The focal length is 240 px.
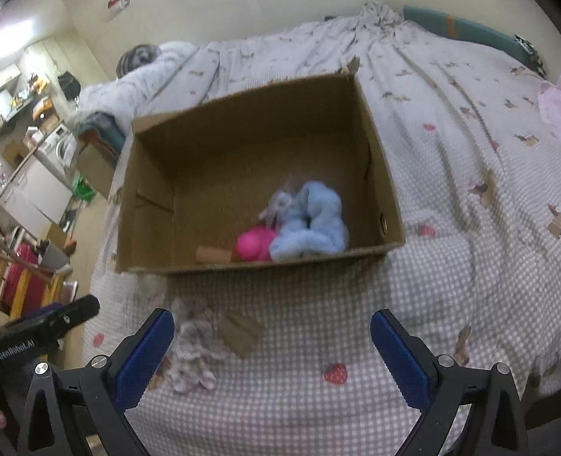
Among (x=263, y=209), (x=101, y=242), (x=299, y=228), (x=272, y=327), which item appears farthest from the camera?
(x=101, y=242)

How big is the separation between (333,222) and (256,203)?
0.115 metres

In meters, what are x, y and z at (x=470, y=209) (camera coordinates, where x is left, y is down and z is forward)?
(-0.234, -0.028, 0.222)

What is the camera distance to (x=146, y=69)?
2.199ft

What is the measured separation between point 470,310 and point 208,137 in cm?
37.0

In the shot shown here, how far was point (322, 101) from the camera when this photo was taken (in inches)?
9.73

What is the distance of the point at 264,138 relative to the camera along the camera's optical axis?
0.316m

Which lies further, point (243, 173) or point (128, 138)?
point (128, 138)

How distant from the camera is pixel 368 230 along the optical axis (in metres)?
0.255

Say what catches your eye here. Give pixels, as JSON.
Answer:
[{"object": "plain pale wall", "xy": [237, 11]}]

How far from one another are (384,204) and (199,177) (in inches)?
10.26

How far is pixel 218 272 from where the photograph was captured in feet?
0.856

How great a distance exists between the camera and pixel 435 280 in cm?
18.9

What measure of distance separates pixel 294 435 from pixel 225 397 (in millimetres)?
78

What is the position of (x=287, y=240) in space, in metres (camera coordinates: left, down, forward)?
(-0.007, 0.012, 0.237)

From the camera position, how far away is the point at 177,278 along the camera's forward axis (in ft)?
0.912

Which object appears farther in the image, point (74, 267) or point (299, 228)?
point (74, 267)

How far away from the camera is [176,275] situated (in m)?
0.280
